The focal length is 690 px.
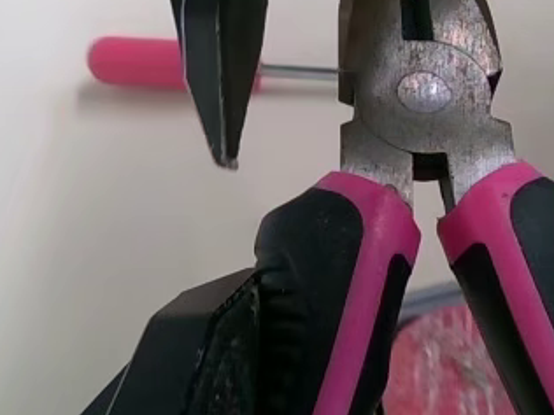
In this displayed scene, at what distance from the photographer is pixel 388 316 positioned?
0.291 feet

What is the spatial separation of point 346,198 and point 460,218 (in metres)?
0.016

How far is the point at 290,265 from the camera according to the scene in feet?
0.302

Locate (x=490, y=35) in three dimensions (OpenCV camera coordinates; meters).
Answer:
(0.036, -0.029, 0.115)

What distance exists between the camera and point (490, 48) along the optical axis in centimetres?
11.4

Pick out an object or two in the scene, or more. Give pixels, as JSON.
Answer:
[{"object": "pink-handled screwdriver", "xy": [172, 62]}]

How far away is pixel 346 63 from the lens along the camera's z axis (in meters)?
0.126

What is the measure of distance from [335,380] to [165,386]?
24 mm

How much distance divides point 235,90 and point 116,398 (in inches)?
3.21

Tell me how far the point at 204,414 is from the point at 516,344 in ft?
0.129

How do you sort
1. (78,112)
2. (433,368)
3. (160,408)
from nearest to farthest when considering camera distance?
1. (160,408)
2. (433,368)
3. (78,112)

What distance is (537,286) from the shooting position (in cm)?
8.3

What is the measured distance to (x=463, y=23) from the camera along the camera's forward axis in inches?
4.67

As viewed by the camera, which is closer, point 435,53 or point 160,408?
point 160,408

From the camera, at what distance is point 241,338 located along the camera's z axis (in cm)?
7.9

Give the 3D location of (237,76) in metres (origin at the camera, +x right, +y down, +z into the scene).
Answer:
(-0.007, -0.025, 0.137)

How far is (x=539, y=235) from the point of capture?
0.286ft

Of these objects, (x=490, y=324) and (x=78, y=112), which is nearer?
(x=490, y=324)
